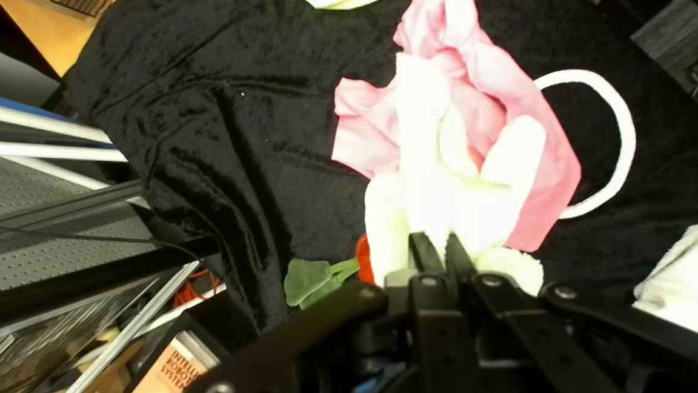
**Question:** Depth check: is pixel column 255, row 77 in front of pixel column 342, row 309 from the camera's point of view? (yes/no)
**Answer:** No

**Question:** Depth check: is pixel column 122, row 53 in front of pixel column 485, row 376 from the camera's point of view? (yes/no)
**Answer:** No

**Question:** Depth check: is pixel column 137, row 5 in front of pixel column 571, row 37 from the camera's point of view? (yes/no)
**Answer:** No

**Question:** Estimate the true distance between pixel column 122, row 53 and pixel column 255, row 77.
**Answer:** About 227 millimetres.

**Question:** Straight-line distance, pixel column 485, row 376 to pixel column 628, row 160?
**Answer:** roughly 522 millimetres

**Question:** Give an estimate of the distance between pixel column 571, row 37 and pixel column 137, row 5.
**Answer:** I'd say 604 millimetres.

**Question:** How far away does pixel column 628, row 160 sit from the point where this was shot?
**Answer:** Roughly 514 millimetres.

